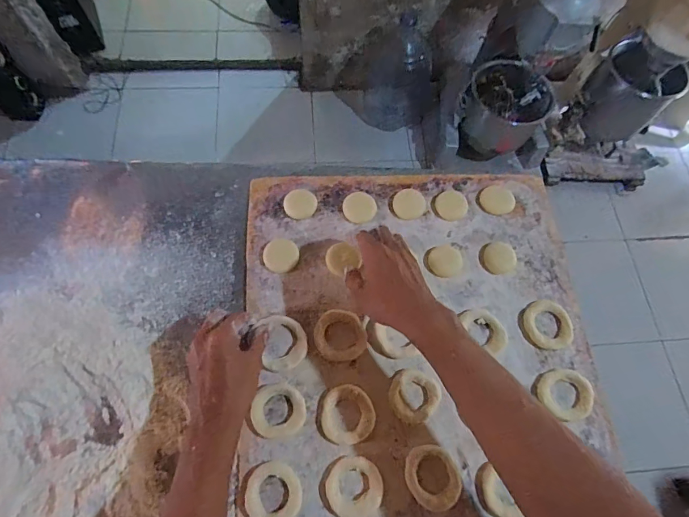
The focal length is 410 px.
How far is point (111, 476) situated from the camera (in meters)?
0.41

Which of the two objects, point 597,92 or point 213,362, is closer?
point 213,362

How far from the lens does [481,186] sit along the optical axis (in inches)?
22.99

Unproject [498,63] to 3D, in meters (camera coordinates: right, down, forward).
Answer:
(0.552, -0.699, 1.484)

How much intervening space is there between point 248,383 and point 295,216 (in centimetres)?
22.7

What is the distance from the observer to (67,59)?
1.71m

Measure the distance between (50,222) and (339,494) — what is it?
19.36 inches

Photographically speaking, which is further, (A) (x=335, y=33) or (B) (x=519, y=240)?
(A) (x=335, y=33)

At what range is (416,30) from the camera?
5.243ft

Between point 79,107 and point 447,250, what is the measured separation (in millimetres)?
1823

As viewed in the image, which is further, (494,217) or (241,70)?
(241,70)

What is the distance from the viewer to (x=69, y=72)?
67.64 inches

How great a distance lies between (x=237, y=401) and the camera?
0.41m

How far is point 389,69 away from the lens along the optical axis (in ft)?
5.70

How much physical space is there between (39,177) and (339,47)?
147.4 cm

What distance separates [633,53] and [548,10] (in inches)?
18.55

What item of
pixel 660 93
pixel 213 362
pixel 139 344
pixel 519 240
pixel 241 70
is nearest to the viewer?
pixel 213 362

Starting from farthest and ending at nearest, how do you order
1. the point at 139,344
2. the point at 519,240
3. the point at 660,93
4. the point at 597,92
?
the point at 597,92 → the point at 660,93 → the point at 519,240 → the point at 139,344

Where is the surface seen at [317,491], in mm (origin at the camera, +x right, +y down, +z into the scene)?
(-28, 244, 433)

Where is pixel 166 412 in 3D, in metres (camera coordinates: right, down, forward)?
(-0.198, 0.171, 0.459)

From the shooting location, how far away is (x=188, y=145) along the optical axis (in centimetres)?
166.5

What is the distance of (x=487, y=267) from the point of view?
0.54 m

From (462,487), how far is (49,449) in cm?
44.0
